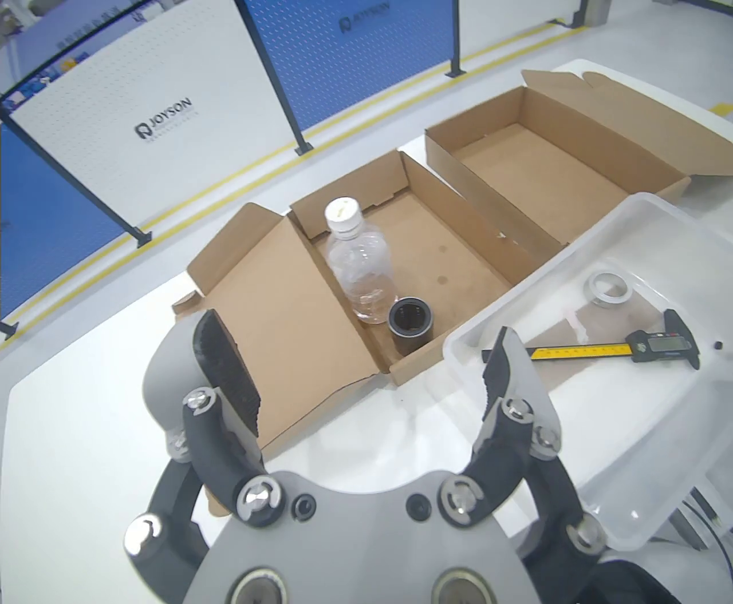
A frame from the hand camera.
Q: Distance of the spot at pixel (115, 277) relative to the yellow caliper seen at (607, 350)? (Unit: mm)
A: 2721 mm.
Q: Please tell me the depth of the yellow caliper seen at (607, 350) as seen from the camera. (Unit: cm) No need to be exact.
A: 29 cm.
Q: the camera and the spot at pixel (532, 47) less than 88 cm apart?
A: No.
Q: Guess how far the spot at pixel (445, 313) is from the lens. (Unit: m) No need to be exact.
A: 0.37 m.
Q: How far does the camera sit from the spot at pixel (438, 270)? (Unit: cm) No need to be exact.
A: 40 cm.
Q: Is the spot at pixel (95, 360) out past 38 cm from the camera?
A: Yes.
